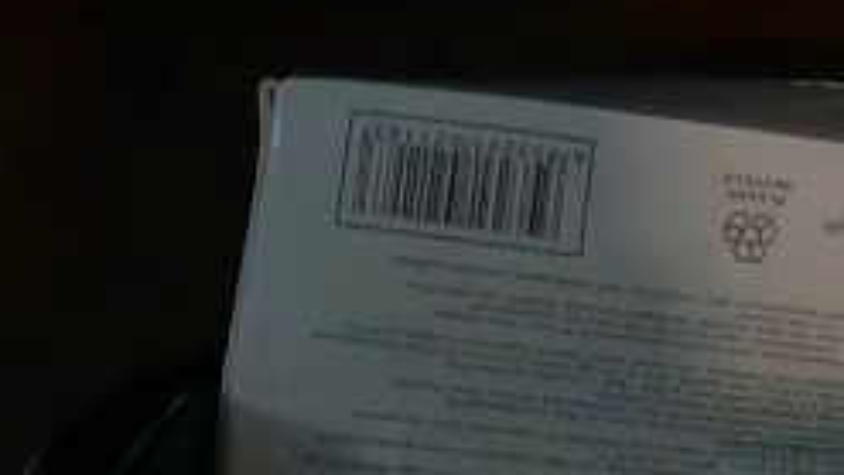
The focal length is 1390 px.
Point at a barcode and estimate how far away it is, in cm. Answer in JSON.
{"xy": [510, 186], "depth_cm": 10.2}
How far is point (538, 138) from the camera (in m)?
0.103
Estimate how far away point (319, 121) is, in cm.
10.2
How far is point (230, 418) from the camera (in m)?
0.096
